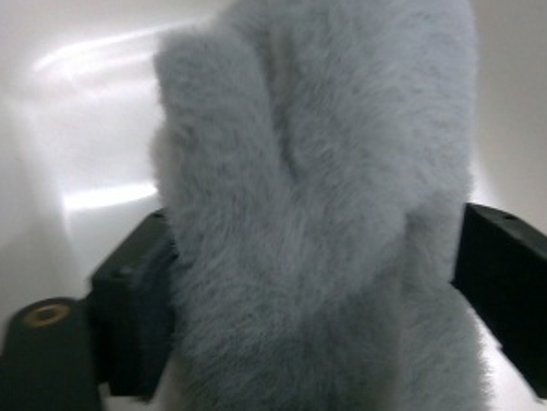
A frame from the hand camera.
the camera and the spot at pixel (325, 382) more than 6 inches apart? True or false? False
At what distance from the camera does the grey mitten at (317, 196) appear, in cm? It's 8.2 centimetres away.
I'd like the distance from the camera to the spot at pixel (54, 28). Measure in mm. Close to 168 millimetres.
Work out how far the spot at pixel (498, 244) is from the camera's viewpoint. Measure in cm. 8.4 centimetres from the camera.
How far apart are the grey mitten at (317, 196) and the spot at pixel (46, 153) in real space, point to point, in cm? Somewhere around 13.2 centimetres.
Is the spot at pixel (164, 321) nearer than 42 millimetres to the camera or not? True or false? False
